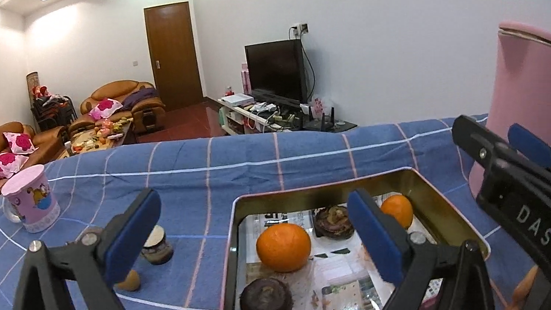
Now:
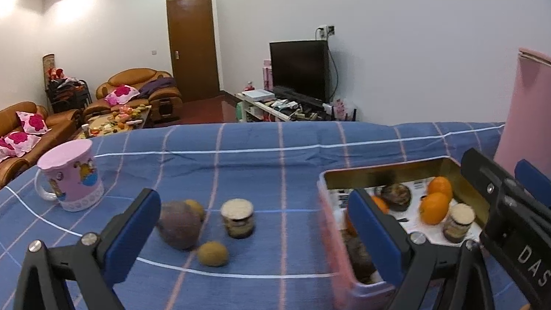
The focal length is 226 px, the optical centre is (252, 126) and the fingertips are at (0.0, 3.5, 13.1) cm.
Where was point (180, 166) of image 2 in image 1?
[118, 189]
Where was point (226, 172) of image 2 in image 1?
[157, 195]
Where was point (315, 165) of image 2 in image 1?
[242, 185]
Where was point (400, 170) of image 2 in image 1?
[348, 187]
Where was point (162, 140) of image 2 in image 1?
[104, 162]
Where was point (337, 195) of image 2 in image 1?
[263, 221]
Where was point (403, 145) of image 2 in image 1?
[353, 155]
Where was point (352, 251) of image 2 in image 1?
[251, 295]
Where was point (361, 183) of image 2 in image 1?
[296, 206]
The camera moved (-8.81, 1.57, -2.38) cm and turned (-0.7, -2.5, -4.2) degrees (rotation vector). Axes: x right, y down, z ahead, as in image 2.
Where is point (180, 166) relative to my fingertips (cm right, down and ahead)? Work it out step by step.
Same point in image 1: (118, 189)
Lens distortion: too large to triangulate
Depth by eye ≈ 32.1 cm
Right of the camera ≈ -10.8 cm
Down from the camera ≈ 6.0 cm
From the fingertips = (right, down, depth) - fingertips = (-10.8, 6.0, 32.1) - (0.0, 3.5, 13.1) = (-10.8, 2.5, 19.0) cm
Would closing now pinch that exact spot? no
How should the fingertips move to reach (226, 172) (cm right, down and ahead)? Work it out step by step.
Same point in image 1: (157, 195)
Lens distortion: too large to triangulate
Depth by eye ≈ 30.7 cm
Right of the camera ≈ -3.7 cm
Down from the camera ≈ 6.4 cm
From the fingertips = (right, down, depth) - fingertips = (-3.7, 6.4, 30.7) - (0.0, 3.5, 13.1) = (-3.7, 2.9, 17.6) cm
Would closing now pinch that exact spot? no
